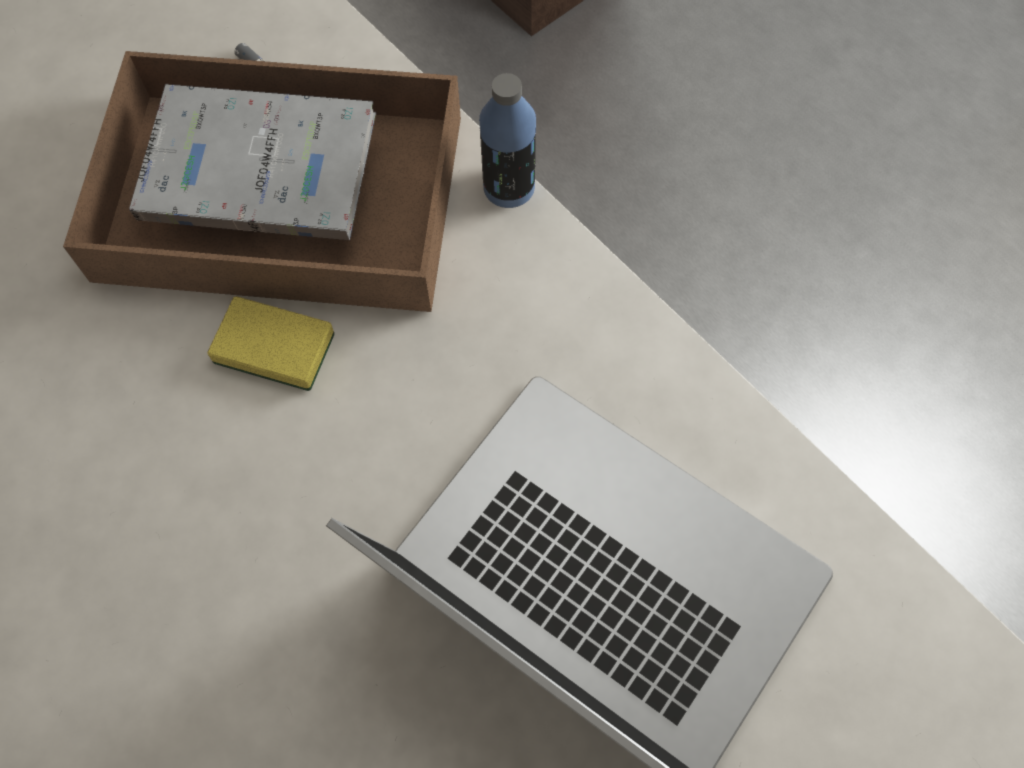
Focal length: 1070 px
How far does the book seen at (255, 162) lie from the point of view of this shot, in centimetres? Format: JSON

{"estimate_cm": 115}

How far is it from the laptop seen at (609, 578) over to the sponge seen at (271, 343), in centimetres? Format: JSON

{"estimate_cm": 42}

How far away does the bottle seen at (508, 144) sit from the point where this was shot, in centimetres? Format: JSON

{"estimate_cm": 110}

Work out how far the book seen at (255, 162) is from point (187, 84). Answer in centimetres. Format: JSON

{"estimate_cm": 18}

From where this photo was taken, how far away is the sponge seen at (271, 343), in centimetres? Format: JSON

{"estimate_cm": 112}

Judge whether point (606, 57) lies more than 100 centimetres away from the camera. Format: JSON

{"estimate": true}

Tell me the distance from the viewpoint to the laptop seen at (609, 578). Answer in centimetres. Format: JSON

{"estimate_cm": 102}

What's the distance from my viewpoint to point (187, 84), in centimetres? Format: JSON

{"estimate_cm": 125}

